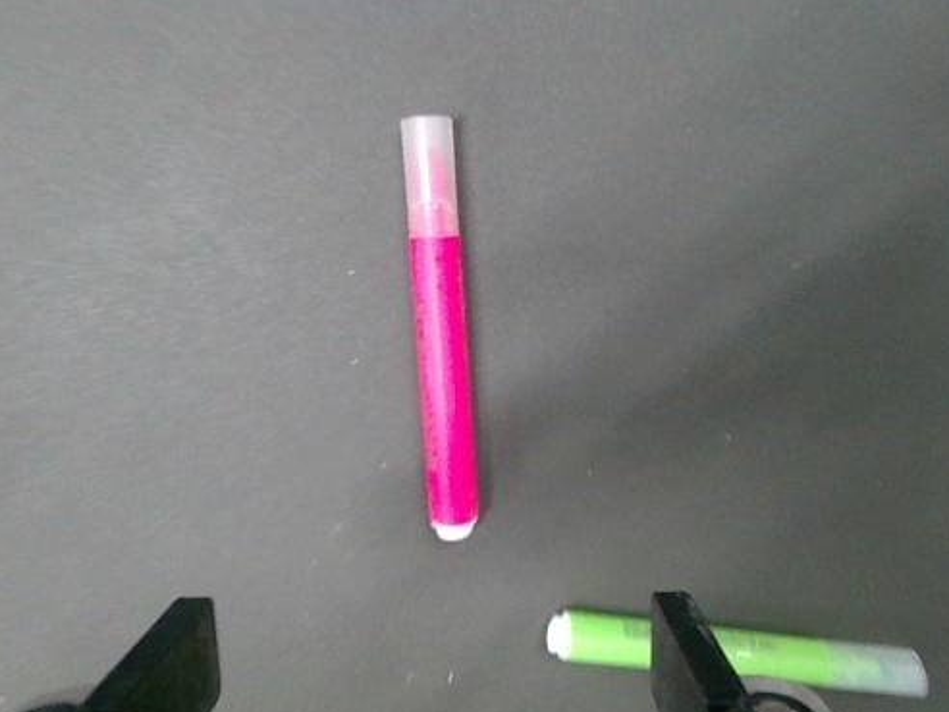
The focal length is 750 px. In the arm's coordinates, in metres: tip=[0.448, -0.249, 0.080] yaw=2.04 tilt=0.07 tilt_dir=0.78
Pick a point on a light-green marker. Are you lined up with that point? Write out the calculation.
Light-green marker: pixel (587, 637)
Spot straight below the gripper: (447, 513)
Error right in the image ≈ 0.046 m
Error up in the image ≈ -0.048 m
Image right, in the arm's axes = (cos(yaw), sin(yaw)) = (cos(2.04), sin(2.04)) = (-0.452, 0.892)
Image up, in the arm's axes = (-sin(yaw), cos(yaw)) = (-0.892, -0.452)
Move = error right × image right + error up × image up = 0.046 × (-0.452, 0.892) + (-0.048) × (-0.892, -0.452) = (0.022, 0.063) m
Goal = tip + move = (0.448, -0.249) + (0.022, 0.063) = (0.470, -0.186) m
Distance to move = √(0.022² + 0.063²) = 0.067 m
Lined up (within 0.02 m)? 0.067 ≥ 0.02, so no
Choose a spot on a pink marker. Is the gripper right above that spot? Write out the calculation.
Pink marker: pixel (436, 290)
Spot straight below the gripper: (447, 513)
Error right in the image ≈ -0.001 m
Error up in the image ≈ 0.072 m
Image right, in the arm's axes = (cos(yaw), sin(yaw)) = (cos(2.04), sin(2.04)) = (-0.452, 0.892)
Image up, in the arm's axes = (-sin(yaw), cos(yaw)) = (-0.892, -0.452)
Move = error right × image right + error up × image up = -0.001 × (-0.452, 0.892) + 0.072 × (-0.892, -0.452) = (-0.064, -0.033) m
Goal = tip + move = (0.448, -0.249) + (-0.064, -0.033) = (0.384, -0.282) m
Distance to move = √((-0.064)² + (-0.033)²) = 0.072 m
Lined up (within 0.02 m)? 0.072 ≥ 0.02, so no
